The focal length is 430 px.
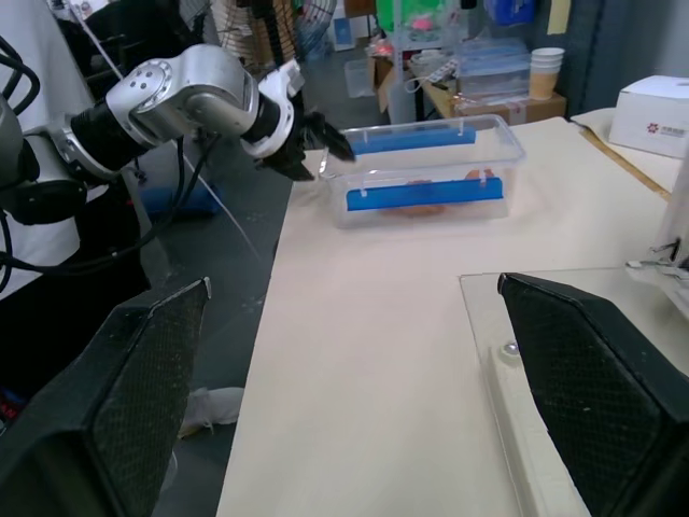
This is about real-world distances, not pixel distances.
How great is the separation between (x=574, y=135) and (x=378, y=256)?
344 millimetres

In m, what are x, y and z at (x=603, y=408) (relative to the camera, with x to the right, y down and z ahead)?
(0.041, 0.024, 0.065)

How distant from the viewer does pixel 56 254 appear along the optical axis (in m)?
0.510

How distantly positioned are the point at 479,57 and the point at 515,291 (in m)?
1.029

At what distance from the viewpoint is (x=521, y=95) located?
926 mm

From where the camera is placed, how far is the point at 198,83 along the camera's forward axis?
0.335 metres

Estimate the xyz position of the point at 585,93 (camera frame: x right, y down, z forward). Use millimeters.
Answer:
(507, -336, 865)

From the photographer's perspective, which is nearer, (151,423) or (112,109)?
(151,423)

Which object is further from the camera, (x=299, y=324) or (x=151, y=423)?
(x=299, y=324)

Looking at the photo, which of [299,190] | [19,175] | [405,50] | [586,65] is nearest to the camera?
[19,175]

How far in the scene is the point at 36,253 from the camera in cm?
45.5

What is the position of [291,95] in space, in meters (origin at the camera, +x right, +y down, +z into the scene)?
(-0.046, -0.157, 0.413)

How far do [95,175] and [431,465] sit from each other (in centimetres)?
36.3

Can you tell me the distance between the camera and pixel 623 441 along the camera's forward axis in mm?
61

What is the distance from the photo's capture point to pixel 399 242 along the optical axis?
1.337 ft

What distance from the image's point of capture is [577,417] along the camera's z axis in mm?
71

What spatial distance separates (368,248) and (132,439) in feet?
1.160

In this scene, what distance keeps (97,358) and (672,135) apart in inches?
22.90

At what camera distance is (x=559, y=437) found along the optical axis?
0.077m

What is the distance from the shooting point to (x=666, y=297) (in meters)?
0.295

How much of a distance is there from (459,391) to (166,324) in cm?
22.8

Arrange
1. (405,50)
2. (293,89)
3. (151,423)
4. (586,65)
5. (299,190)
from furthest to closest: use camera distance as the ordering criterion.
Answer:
(405,50), (586,65), (299,190), (293,89), (151,423)

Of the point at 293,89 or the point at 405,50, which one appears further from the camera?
the point at 405,50
